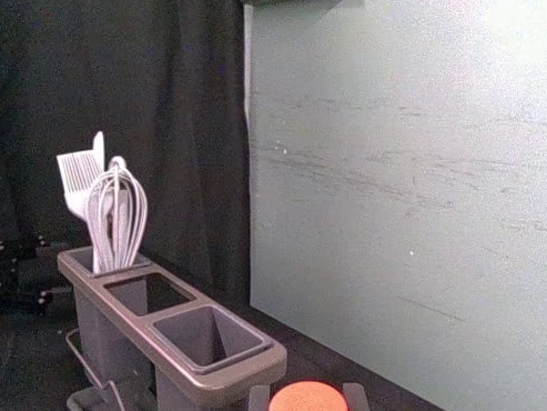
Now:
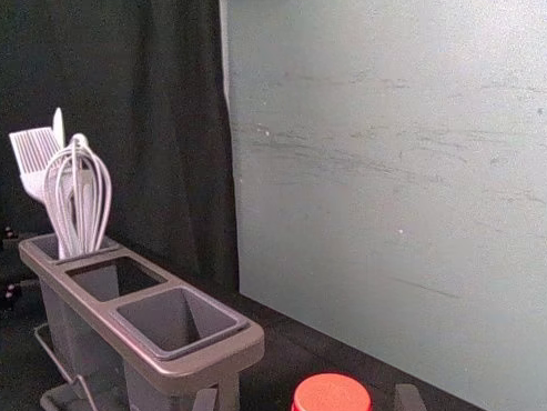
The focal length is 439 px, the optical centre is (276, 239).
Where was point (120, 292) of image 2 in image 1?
[150, 305]
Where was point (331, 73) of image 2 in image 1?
[349, 98]
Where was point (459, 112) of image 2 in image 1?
[473, 142]
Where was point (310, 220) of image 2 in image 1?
[322, 237]
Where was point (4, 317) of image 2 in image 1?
[35, 320]
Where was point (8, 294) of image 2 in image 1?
[41, 300]
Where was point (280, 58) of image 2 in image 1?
[300, 80]
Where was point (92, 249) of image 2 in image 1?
[126, 264]
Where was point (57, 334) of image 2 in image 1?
[88, 341]
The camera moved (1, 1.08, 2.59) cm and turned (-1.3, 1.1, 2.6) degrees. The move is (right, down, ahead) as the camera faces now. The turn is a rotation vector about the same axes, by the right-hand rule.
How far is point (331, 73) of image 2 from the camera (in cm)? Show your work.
In image 1: (349, 98)
Lens distortion: small
Corrected for the turn = (349, 98) rotated by (1.3, -1.1, -2.6) degrees = (334, 84)
Disparity in y = 84 - 73 = 11 px
Pixels from centre = 84 - 239 = -155 px
Depth = (focal length * move down - pixels from centre * move ahead) / disparity = (439 * 1.08 - (-155) * 2.59) / 11 = (474.12 - (-401.45)) / 11 = 875.57 / 11 = 79.6 cm
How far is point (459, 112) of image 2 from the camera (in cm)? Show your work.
In image 1: (473, 142)
Lens distortion: small
Corrected for the turn = (473, 142) rotated by (1.3, -1.1, -2.6) degrees = (459, 124)
Disparity in y = 124 - 112 = 12 px
Pixels from centre = 124 - 239 = -115 px
Depth = (focal length * move down - pixels from centre * move ahead) / disparity = (439 * 1.08 - (-115) * 2.59) / 12 = (474.12 - (-297.85)) / 12 = 771.97 / 12 = 64.3 cm
